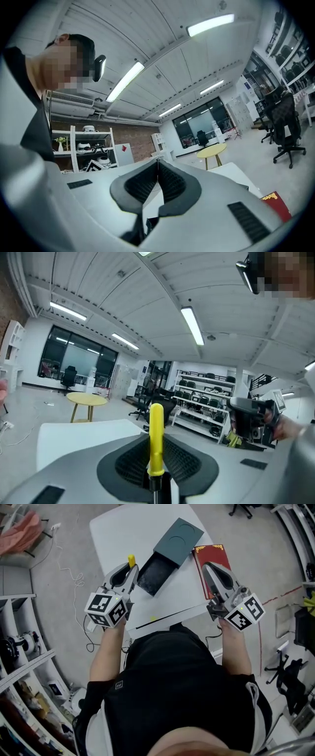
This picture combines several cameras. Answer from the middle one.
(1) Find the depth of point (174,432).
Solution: 240 centimetres
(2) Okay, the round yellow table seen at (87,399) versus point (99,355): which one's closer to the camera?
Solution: The round yellow table seen at (87,399)
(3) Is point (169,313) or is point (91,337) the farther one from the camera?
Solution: Point (91,337)
